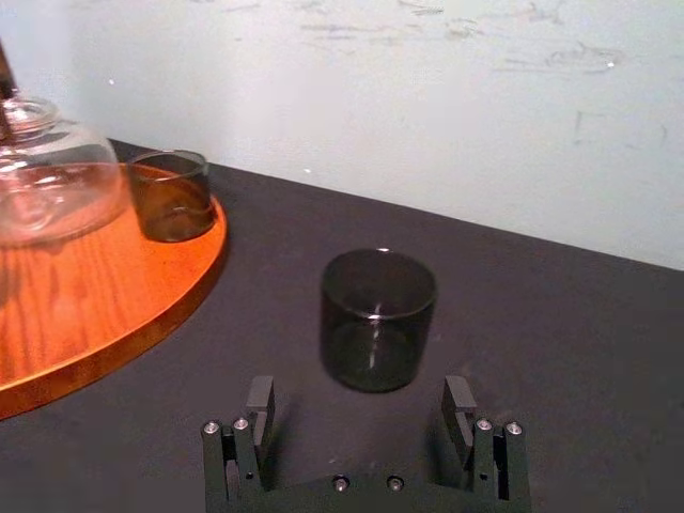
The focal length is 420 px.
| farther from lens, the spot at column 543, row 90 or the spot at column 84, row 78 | spot at column 84, row 78 |
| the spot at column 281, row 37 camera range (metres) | 0.419 |
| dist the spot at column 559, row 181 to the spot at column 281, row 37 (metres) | 0.301 |
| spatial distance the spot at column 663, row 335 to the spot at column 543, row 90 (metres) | 0.210 |
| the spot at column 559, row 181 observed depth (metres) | 0.376 |
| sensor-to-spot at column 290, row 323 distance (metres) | 0.284 |
